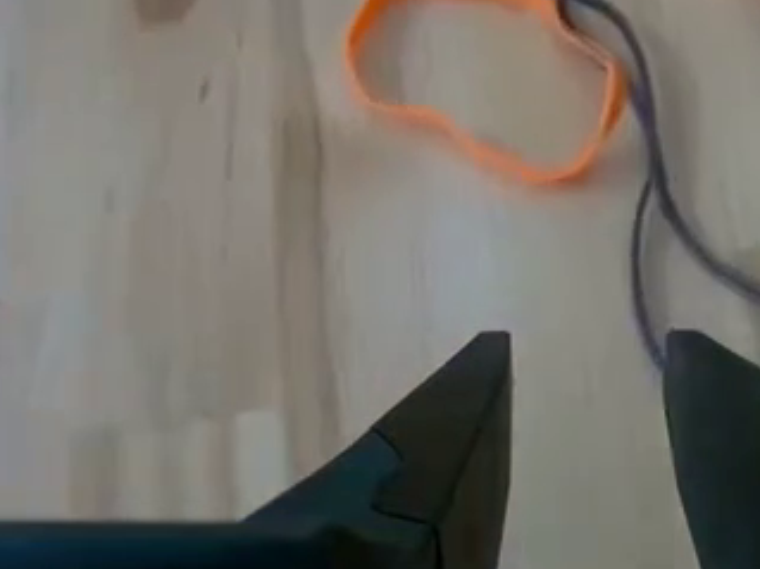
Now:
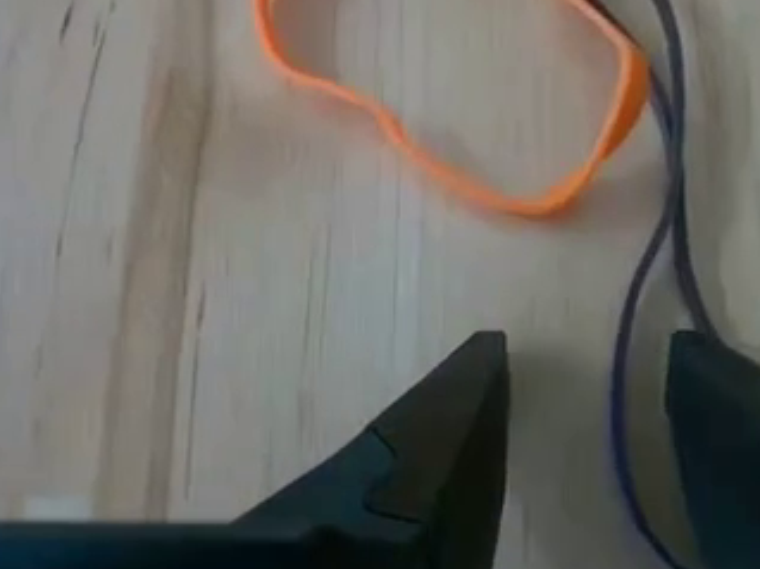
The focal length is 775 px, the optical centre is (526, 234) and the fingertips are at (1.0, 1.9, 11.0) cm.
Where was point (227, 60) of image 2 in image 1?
[327, 105]
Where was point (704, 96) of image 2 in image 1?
[665, 94]
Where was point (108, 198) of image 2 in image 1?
[256, 212]
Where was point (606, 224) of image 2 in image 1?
[613, 183]
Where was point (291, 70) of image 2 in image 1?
[375, 103]
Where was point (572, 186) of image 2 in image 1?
[586, 157]
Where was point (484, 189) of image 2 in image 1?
[526, 167]
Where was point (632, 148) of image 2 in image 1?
[622, 130]
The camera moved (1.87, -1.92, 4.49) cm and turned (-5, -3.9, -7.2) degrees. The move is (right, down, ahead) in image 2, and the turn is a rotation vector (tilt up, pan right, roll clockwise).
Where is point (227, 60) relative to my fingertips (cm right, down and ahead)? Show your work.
Match in image 1: (327, 105)
Lens distortion: small
Without the rotation = (327, 105) rotated by (5, 3.9, 7.2) degrees = (401, 16)
Disparity in x = 401 - 227 = 174 px
Pixels from centre = 401 - 526 = -125 px
Depth = (focal length * move right - pixels from centre * move ahead) / disparity = (775 * 1.87 - (-125) * 4.49) / 174 = (1449.25 - (-561.25)) / 174 = 2010.5 / 174 = 11.6 cm
Right of the camera = (x - centre x) * depth / focal length = (227 - 526) * 11.6 / 775 = -4.5 cm
Down from the camera = (y - centre y) * depth / focal length = (60 - 234) * 11.6 / 775 = -2.6 cm
Offset = (right, down, depth) - fingertips = (-4.5, -2.6, 11.6) - (1.0, 1.9, 11.0) = (-5.5, -4.5, 0.6) cm
Is that point where the fingertips would close? no
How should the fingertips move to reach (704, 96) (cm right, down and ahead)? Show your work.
Match in image 1: (665, 94)
Lens distortion: small
Without the rotation = (665, 94) rotated by (5, 3.9, 7.2) degrees = (745, 43)
Disparity in y = 43 - 96 = -53 px
Pixels from centre = 43 - 234 = -191 px
Depth = (focal length * move down - pixels from centre * move ahead) / disparity = (775 * (-1.92) - (-191) * 4.49) / (-53) = (-1488 - (-857.59)) / (-53) = -630.41 / (-53) = 11.9 cm
Right of the camera = (x - centre x) * depth / focal length = (704 - 526) * 11.9 / 775 = 2.7 cm
Down from the camera = (y - centre y) * depth / focal length = (96 - 234) * 11.9 / 775 = -2.1 cm
Offset = (right, down, depth) - fingertips = (2.7, -2.1, 11.9) - (1.0, 1.9, 11.0) = (1.7, -4.0, 0.9) cm
Is that point where the fingertips would close? no
